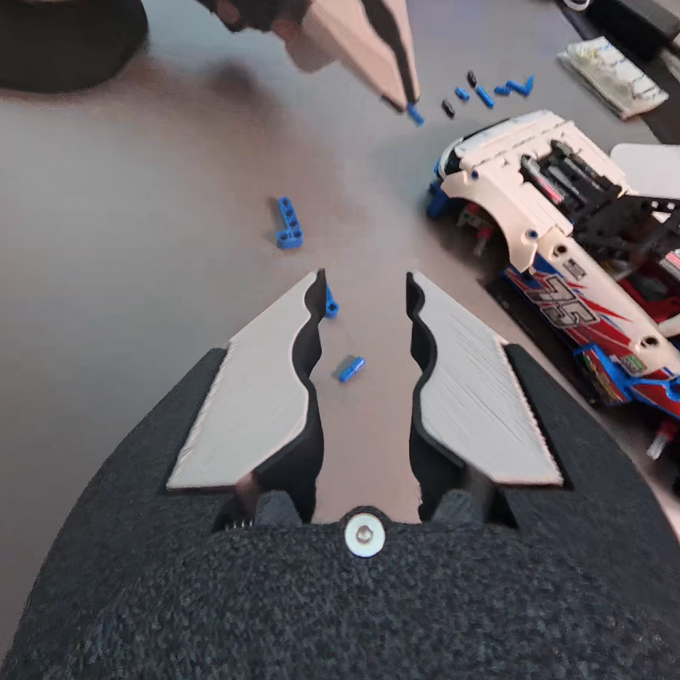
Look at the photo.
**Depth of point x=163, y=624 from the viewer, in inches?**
1.9 in.

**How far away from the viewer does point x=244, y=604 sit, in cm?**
4.9 cm.

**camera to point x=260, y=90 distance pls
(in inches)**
9.6 in.

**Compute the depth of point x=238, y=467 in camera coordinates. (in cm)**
6.9 cm.

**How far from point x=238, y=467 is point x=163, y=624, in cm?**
2.4 cm.

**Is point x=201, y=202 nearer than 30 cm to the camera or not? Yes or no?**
Yes.

